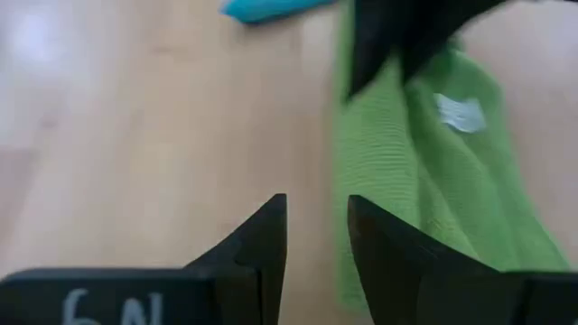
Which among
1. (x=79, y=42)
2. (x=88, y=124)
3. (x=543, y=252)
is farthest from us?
(x=79, y=42)

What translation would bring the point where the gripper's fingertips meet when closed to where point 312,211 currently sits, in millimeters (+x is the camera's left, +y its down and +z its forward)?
(-2, 7, 35)

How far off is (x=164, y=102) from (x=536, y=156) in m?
0.217

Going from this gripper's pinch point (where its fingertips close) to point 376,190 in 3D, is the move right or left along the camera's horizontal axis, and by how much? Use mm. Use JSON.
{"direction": "right", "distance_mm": 26}

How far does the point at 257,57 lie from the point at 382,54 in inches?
3.41

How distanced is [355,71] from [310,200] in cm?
6.7

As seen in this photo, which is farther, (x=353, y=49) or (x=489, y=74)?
(x=489, y=74)

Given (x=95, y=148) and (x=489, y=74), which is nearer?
(x=95, y=148)

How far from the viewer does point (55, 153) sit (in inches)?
5.96

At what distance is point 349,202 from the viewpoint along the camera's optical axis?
0.107 metres

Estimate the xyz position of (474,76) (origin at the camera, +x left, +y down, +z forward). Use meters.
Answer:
(-0.114, -0.052, 0.178)

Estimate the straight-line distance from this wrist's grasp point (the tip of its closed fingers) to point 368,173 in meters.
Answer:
0.033

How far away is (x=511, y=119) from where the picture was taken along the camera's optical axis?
0.579 feet

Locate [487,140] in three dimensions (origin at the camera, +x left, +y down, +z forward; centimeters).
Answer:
(-11.1, -1.1, 16.1)

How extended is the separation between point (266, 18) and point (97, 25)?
0.116 metres

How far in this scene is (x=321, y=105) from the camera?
17.5 centimetres

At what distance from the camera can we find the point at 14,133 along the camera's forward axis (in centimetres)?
15.6

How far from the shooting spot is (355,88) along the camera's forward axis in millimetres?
142

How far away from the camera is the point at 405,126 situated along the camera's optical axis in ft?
0.441

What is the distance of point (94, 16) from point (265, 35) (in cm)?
12.0

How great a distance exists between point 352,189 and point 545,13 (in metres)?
0.235

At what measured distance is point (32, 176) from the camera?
0.145 meters

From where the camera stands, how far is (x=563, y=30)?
217mm

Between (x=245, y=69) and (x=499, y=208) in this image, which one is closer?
(x=499, y=208)

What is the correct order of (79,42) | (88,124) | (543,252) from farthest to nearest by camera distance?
(79,42) > (88,124) > (543,252)

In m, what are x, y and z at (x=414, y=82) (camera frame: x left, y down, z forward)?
(-0.072, -0.045, 0.166)

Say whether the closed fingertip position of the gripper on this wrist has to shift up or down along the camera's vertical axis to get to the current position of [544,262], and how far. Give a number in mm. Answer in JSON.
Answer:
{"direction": "down", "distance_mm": 28}
